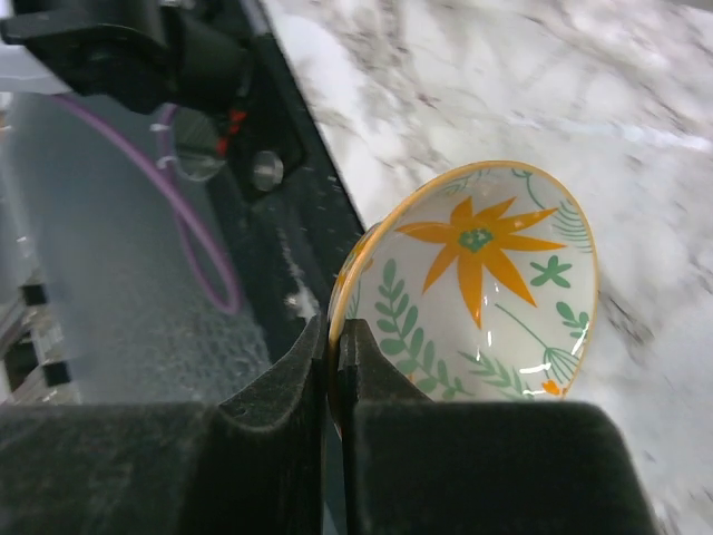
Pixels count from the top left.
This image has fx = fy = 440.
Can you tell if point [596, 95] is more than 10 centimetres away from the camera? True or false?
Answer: true
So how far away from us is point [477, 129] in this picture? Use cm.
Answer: 24.4
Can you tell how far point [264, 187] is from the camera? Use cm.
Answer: 33.5
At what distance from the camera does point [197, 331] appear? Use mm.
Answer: 403
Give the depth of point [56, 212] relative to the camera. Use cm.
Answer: 56.6
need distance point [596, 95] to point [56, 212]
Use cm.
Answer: 62.2
